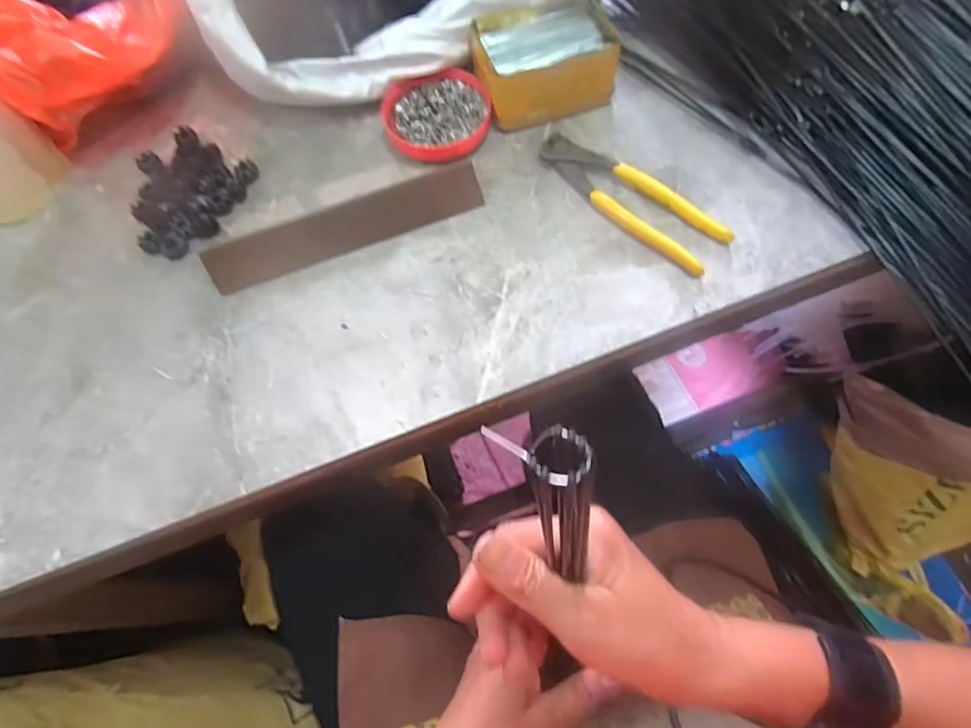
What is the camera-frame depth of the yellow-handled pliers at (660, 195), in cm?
45.1
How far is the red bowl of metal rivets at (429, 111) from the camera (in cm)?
49.3
